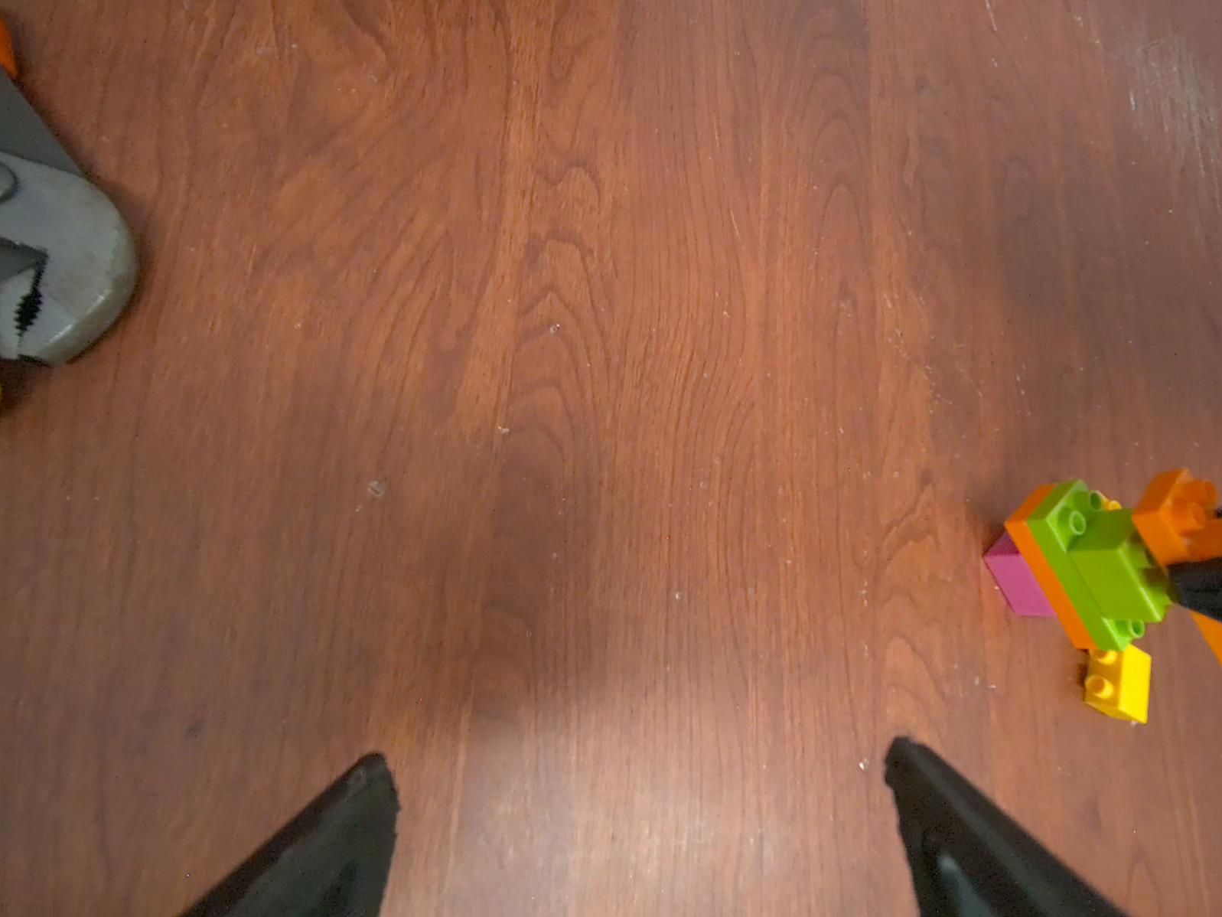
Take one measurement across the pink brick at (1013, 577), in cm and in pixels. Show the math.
Real size ≈ 3.9 cm
Edges: (994, 543), (1037, 617)
Size in the image = √((1037 - 994)² + (617 - 543)²) = 86 px
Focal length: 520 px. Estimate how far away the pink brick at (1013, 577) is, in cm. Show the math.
Distance from the camera = focal length · real size / size in the image = 520 · 3.9 / 86 = 23.6 cm
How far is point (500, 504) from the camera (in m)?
0.186
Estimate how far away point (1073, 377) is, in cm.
30.0
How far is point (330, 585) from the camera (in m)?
0.165
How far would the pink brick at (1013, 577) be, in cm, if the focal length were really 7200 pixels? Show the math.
Distance from the camera = focal length · real size / size in the image = 7200 · 3.9 / 86 = 326.5 cm
